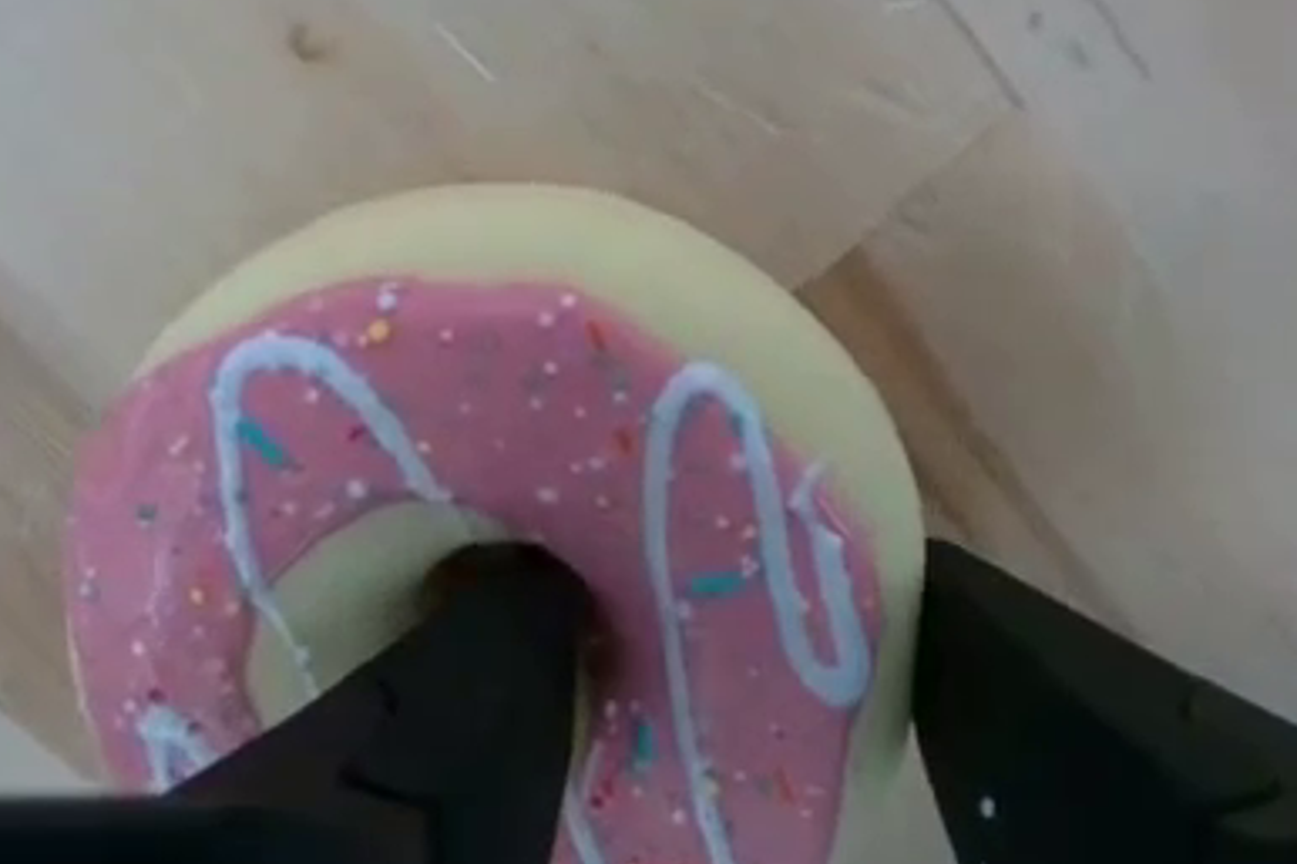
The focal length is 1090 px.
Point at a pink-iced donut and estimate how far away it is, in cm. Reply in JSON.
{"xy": [509, 361], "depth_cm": 8.4}
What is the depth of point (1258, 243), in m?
0.111
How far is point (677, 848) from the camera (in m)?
0.096
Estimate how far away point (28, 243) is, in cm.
11.4
